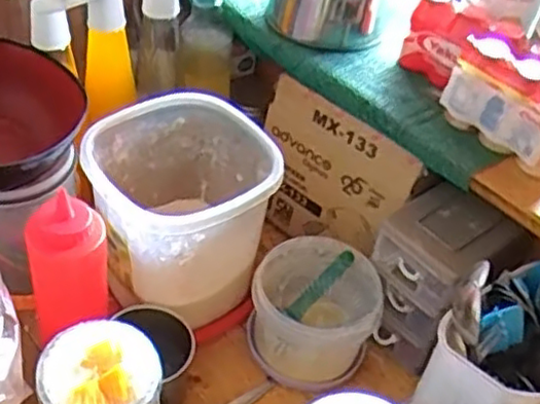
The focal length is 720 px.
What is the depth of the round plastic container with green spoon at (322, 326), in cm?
70.7
